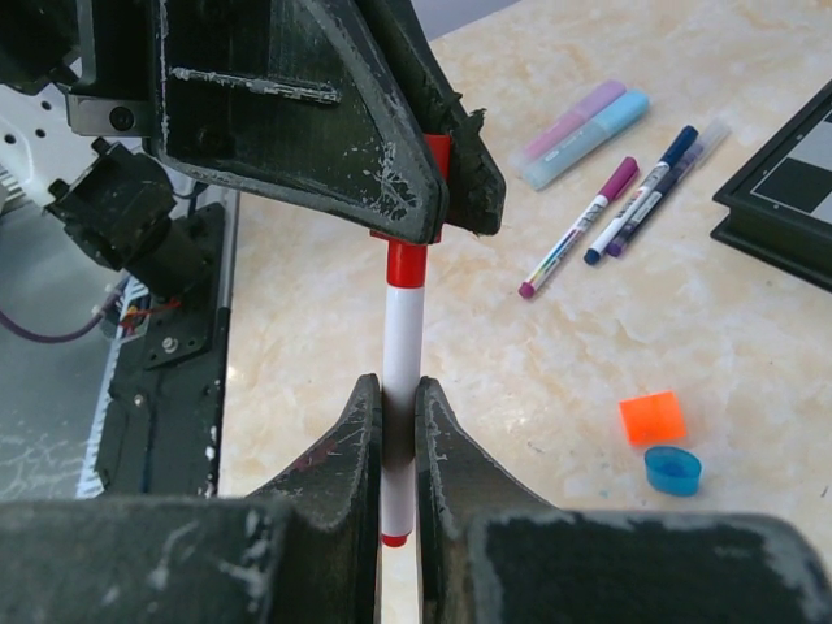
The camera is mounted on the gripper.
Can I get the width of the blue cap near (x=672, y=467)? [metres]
0.025 metres
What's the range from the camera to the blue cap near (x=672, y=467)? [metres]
0.283 metres
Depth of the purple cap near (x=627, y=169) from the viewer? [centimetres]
42.5 centimetres
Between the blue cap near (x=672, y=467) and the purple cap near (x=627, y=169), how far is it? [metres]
0.237 metres
